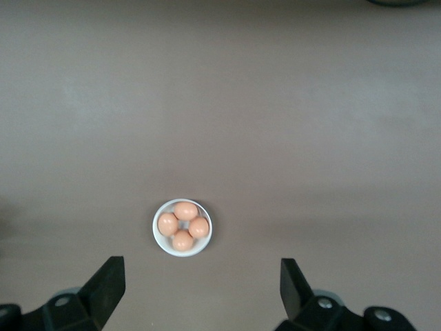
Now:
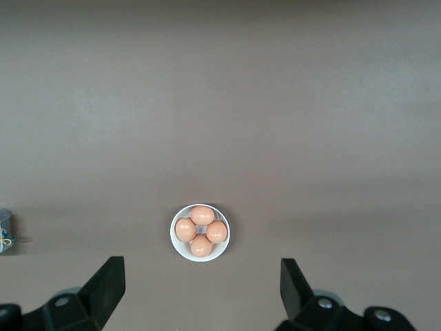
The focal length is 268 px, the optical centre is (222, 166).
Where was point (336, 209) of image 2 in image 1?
[313, 211]
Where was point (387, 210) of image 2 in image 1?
[358, 215]
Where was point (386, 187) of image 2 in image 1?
[359, 193]
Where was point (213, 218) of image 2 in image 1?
[196, 214]
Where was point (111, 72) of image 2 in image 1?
[103, 62]
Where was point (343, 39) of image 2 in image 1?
[329, 52]
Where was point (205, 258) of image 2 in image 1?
[186, 252]
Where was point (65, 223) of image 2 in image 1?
[43, 212]
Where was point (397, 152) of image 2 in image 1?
[370, 161]
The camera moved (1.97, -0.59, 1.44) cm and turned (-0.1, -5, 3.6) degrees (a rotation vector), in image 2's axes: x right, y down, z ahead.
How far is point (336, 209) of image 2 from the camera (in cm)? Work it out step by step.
Same point in image 1: (313, 211)
Lens distortion: small
With the camera's turn undone = (313, 211) rotated by (0.1, 5, -3.6) degrees = (343, 205)
Disparity in x = 343 − 336 = 7 px, too small to triangulate
Depth ≈ 56.2 cm
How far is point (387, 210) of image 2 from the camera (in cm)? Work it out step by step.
Same point in image 1: (358, 215)
Lens distortion: small
With the camera's turn undone = (358, 215) rotated by (0.1, 5, -3.6) degrees = (392, 207)
Disparity in x = 392 − 387 = 5 px, too small to triangulate
Depth ≈ 55.8 cm
